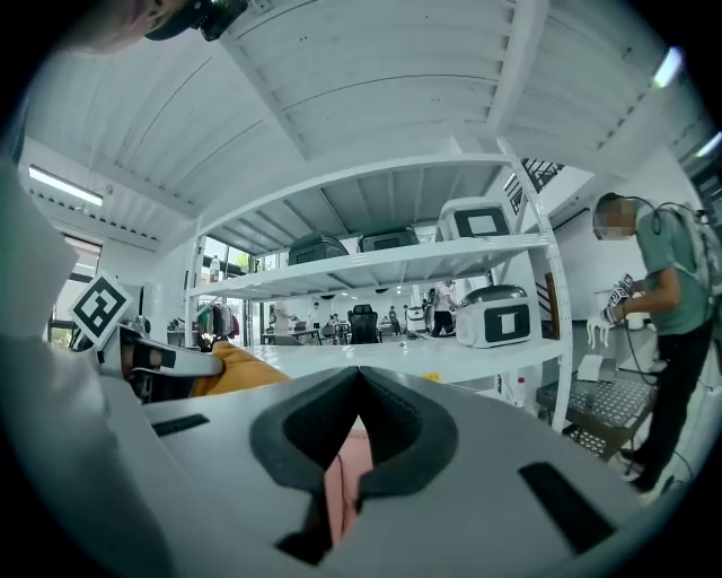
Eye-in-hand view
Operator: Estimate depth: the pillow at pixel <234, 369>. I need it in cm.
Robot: 16.6 centimetres
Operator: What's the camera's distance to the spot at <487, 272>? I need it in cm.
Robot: 100.6 centimetres
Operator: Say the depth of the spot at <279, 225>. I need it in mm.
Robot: 1063 millimetres
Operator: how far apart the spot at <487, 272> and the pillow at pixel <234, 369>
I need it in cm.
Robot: 133.3 centimetres
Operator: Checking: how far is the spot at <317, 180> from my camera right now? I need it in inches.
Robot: 28.1 inches
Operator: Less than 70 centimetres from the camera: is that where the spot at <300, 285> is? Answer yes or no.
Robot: no
